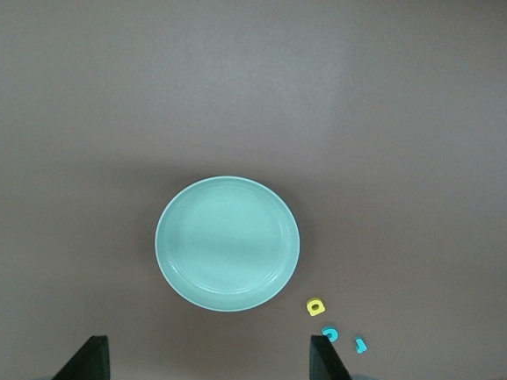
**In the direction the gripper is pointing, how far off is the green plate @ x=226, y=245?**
Approx. 32.5 cm.

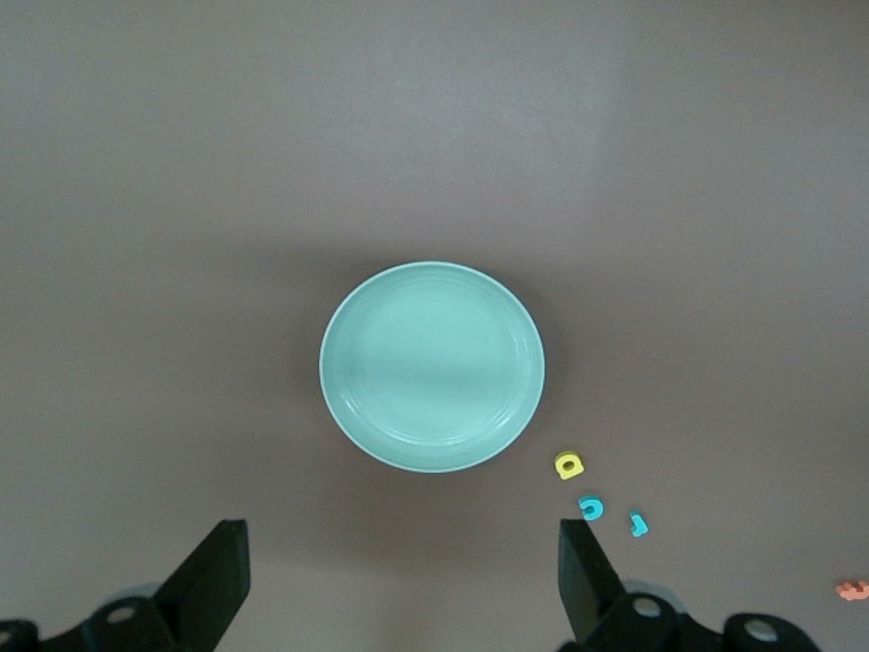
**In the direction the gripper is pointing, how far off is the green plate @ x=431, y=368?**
Approx. 32.3 cm.

